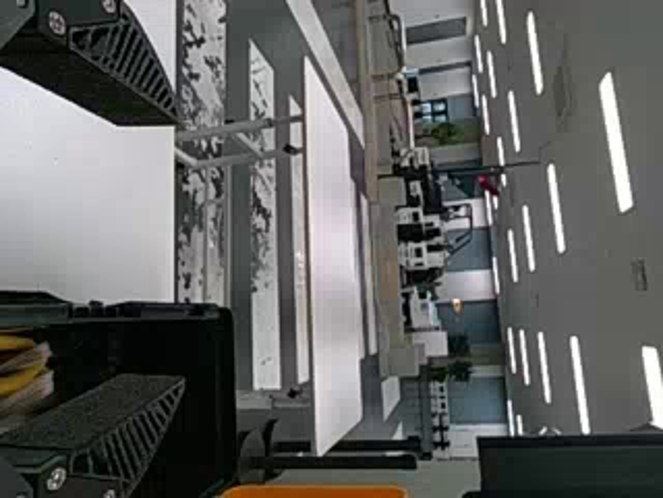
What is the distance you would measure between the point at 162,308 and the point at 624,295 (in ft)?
15.183

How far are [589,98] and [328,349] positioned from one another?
14.791 ft

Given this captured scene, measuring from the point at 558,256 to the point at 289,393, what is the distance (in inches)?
221.45

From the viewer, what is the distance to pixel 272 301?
112.77 inches

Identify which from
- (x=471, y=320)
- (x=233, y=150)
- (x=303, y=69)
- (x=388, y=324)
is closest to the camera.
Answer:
(x=303, y=69)

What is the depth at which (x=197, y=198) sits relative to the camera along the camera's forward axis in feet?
6.987

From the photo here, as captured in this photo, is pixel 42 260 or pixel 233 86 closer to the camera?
pixel 42 260

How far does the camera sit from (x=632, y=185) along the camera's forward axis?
11.971 ft

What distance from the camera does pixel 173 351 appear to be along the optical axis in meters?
0.487

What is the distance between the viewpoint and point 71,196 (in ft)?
1.571

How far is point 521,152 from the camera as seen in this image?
7.952 meters

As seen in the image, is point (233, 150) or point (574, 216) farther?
point (574, 216)

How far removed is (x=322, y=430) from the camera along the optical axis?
1.246 meters

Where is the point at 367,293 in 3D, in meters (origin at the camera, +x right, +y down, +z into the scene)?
(0.481, 0.587, 5.916)

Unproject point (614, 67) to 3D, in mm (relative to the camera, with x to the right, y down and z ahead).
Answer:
(2488, -1596, 3836)

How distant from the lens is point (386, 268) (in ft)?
22.558

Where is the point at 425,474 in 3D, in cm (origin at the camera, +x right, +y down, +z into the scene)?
(52.8, 125.9, 249.3)

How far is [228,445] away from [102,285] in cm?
22.5

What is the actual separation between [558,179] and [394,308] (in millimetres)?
2949

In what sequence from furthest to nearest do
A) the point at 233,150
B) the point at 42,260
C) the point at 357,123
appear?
the point at 357,123
the point at 233,150
the point at 42,260

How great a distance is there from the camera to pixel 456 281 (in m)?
11.328

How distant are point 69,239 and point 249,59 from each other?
8.671 ft

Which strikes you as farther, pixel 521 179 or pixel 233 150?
pixel 521 179
